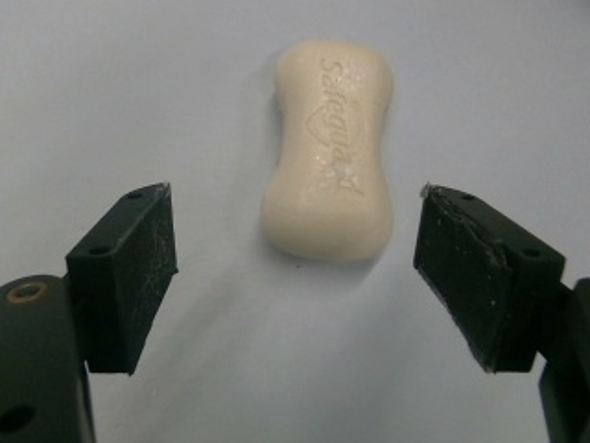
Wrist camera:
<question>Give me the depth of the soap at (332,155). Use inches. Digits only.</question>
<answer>5.9</answer>
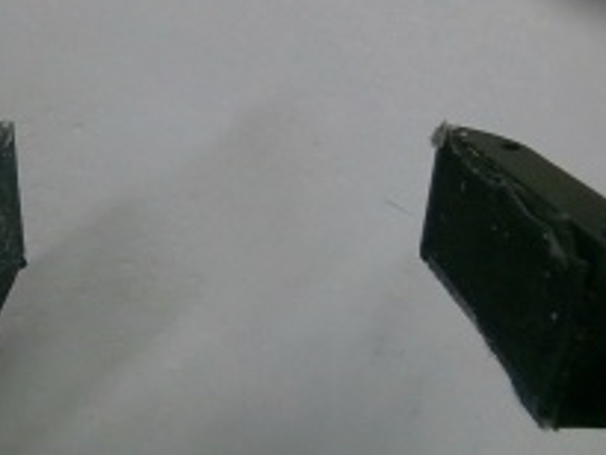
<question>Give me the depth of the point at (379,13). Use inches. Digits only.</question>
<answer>6.9</answer>
